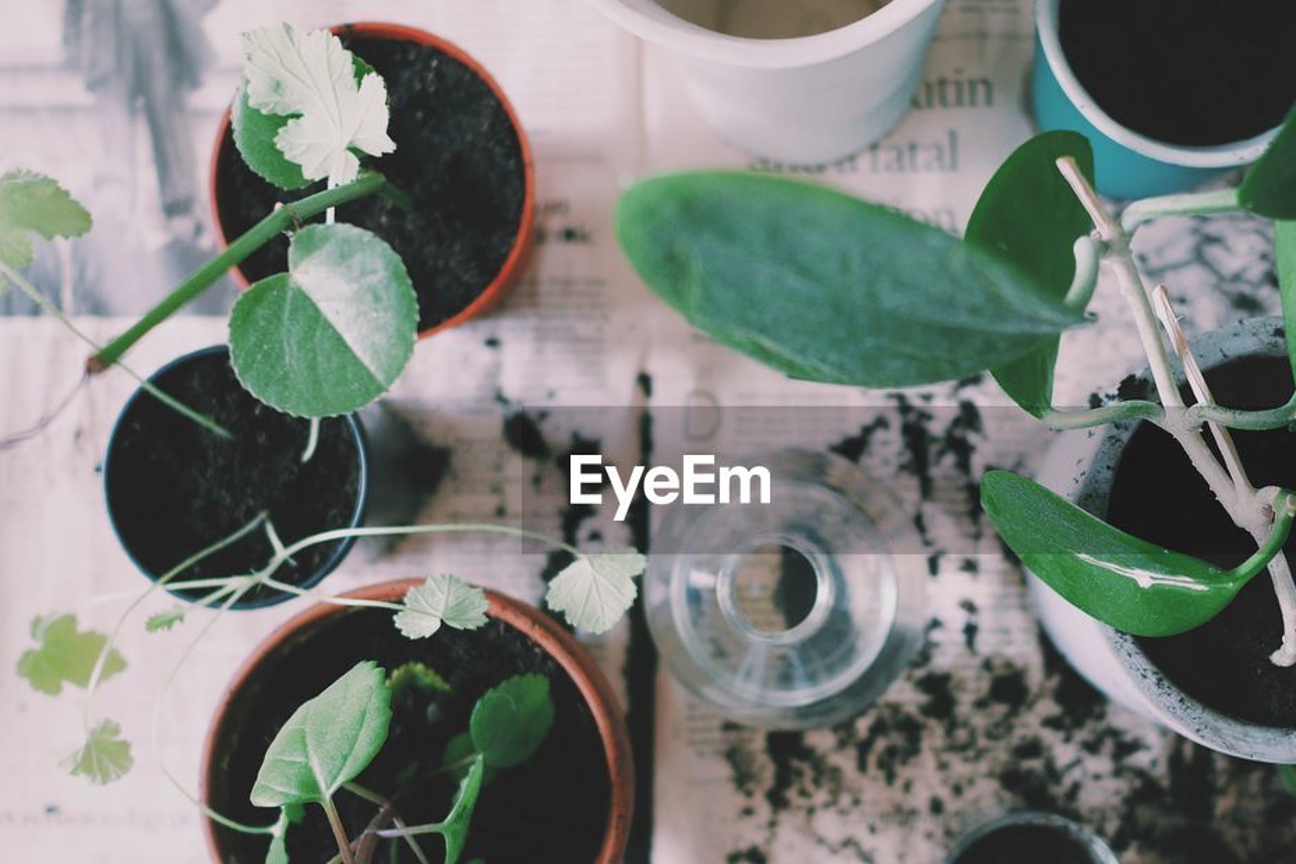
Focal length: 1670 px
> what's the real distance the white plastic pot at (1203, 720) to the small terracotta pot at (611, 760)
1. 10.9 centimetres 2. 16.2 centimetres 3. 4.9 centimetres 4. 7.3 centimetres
2
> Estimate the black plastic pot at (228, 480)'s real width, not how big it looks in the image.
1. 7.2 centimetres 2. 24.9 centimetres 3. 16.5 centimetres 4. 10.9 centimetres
1
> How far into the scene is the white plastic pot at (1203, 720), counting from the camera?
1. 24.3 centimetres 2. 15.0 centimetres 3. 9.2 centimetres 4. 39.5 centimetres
4
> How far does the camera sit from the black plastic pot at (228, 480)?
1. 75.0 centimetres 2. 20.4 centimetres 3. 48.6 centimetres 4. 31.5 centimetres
3
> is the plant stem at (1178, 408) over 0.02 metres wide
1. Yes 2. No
2
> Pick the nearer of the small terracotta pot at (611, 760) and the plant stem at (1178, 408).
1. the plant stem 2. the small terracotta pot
1
